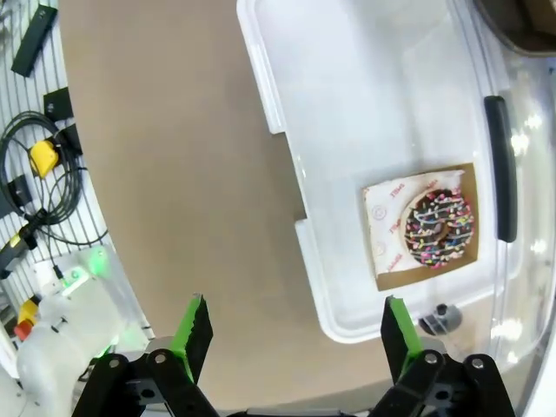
proximity winner the spot at pixel (111, 176) vs the spot at pixel (104, 232) - The spot at pixel (111, 176).
lens-to-spot at pixel (402, 211) distance - 360 millimetres.
viewer distance to the spot at pixel (313, 95) - 328 millimetres.
